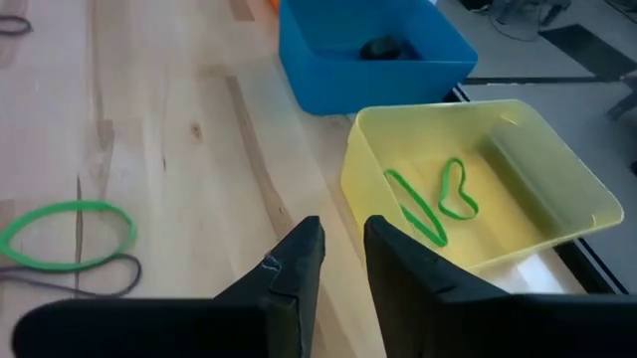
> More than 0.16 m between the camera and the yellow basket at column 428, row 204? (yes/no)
Yes.
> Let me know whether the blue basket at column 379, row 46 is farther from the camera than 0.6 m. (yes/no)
No.
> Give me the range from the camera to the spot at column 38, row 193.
0.209 m.
